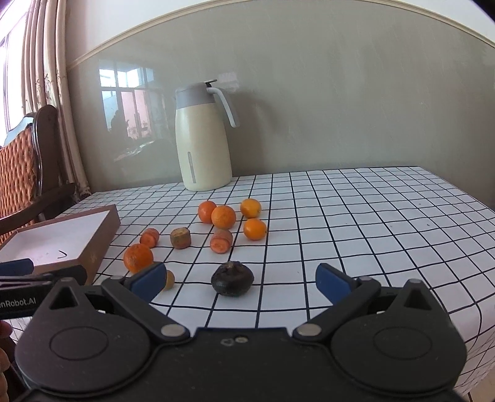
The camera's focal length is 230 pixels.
### Would the brownish stub need a longer hook than the cream jug to pull it in to the camera? Format: JSON
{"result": "no"}

### After exchanging the positions of the brownish stub and the cream jug, would the camera see the cream jug as the more distant of the two? Format: JSON
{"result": "no"}

### Suppose the picture is drawn on a screen starting at its top row. Which shows up first, the dark round fruit near [233, 279] or the cream jug? Format: JSON
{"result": "the cream jug"}

